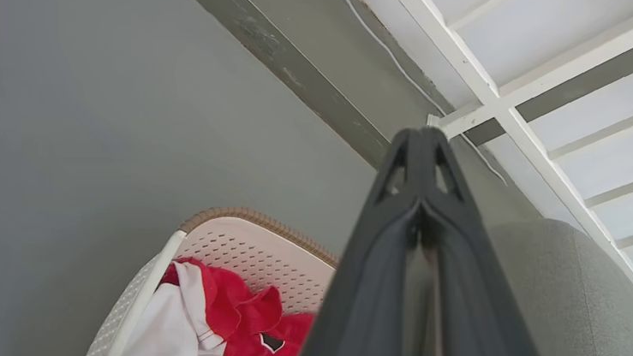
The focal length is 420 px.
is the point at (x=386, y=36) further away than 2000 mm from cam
Nope.

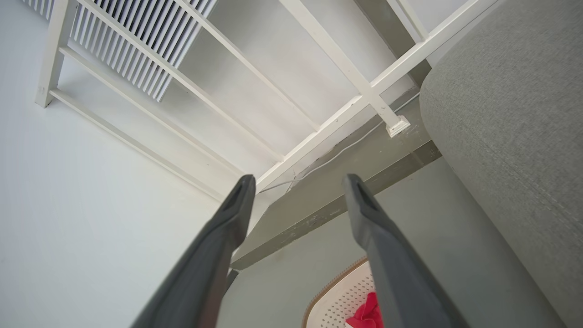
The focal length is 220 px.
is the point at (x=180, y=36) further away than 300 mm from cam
Yep.

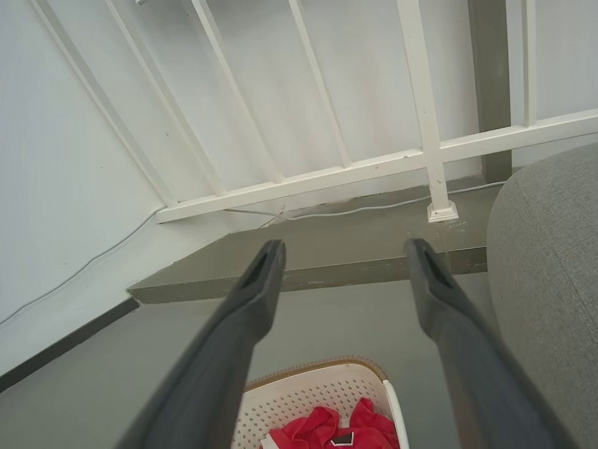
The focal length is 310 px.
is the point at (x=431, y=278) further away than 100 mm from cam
Nope.

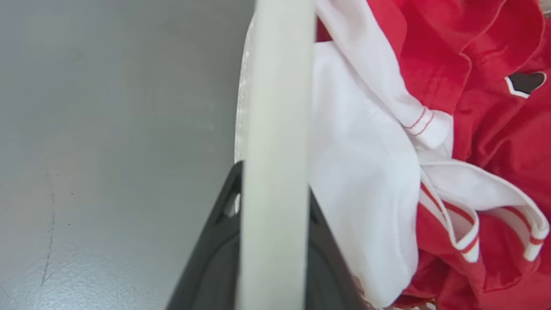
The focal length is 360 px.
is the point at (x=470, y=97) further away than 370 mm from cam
Nope.

